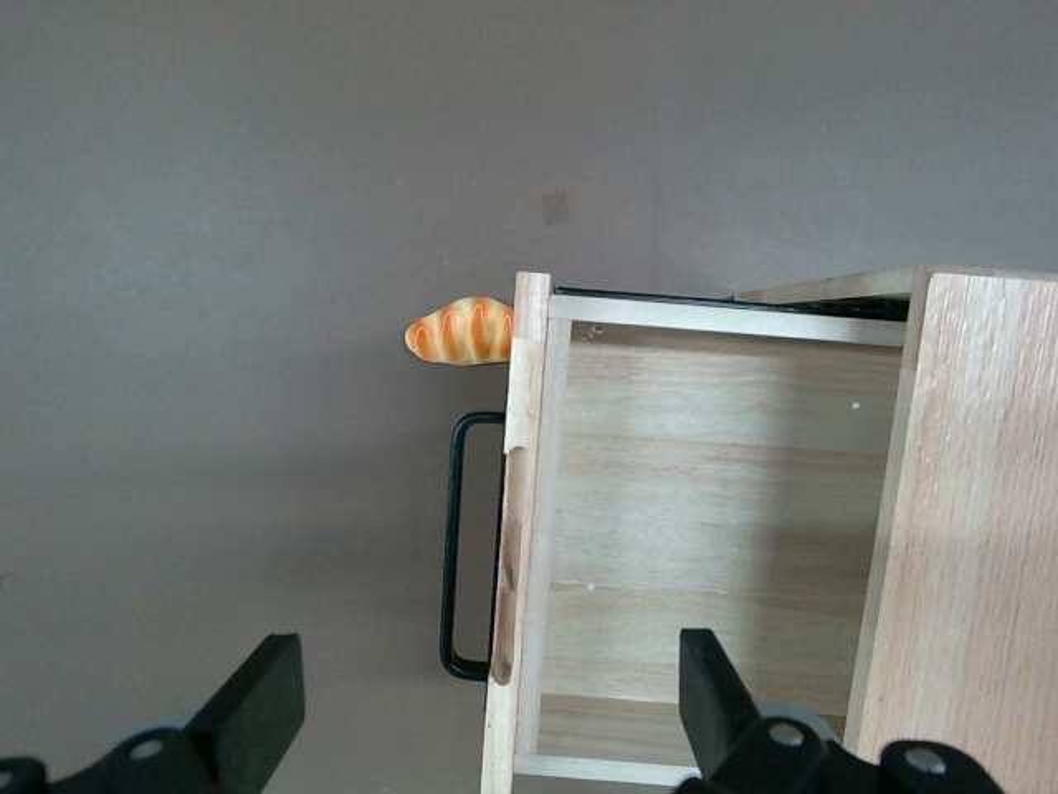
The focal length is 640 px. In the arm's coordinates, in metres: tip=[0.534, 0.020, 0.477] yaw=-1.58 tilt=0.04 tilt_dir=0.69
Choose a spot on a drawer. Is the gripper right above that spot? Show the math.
Drawer: pixel (711, 497)
Where the gripper would land: (517, 463)
Gap right in the picture ≈ 0.125 m
Gap up in the picture ≈ -0.047 m
Picture right, in the arm's axes = (cos(yaw), sin(yaw)) = (cos(-1.58), sin(-1.58)) = (-0.009, -1.000)
Picture up, in the arm's axes = (-sin(yaw), cos(yaw)) = (1.000, -0.009)
Move = gap right × picture right + gap up × picture up = 0.125 × (-0.009, -1.000) + (-0.047) × (1.000, -0.009) = (-0.048, -0.125) m
Target = tip + move = (0.534, 0.020) + (-0.048, -0.125) = (0.486, -0.105) m
Length of the move = √((-0.048)² + (-0.125)²) = 0.134 m
Lined up (within 0.02 m)? 0.134 ≥ 0.02, so no
